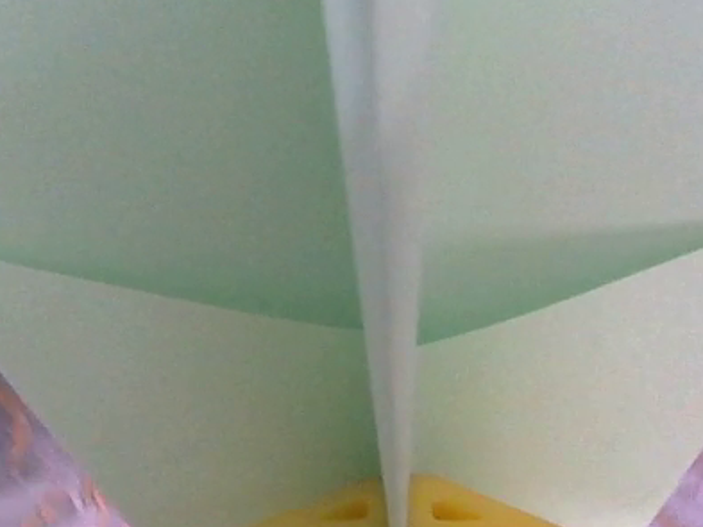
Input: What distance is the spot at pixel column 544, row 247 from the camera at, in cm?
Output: 7.6 cm.
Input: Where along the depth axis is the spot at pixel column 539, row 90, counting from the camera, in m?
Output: 0.073 m.
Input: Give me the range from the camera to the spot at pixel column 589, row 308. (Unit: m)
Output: 0.078 m.
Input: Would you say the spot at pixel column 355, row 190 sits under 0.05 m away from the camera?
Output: No.
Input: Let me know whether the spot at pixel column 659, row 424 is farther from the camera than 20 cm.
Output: No.
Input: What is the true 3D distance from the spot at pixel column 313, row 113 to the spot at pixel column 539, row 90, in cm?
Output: 2.4 cm.
